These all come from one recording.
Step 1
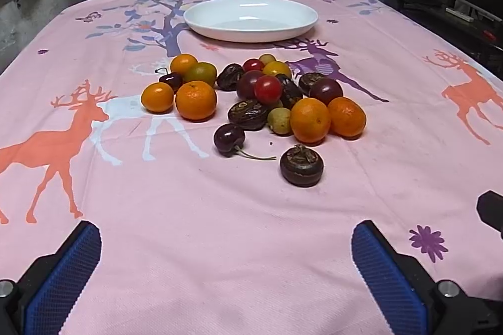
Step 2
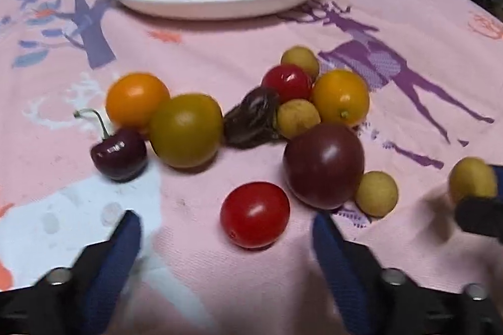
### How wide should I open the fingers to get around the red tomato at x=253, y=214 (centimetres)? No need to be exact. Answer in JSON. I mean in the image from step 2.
{"result_cm": 3}

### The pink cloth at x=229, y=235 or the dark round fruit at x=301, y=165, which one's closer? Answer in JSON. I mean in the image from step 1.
{"result": "pink cloth"}

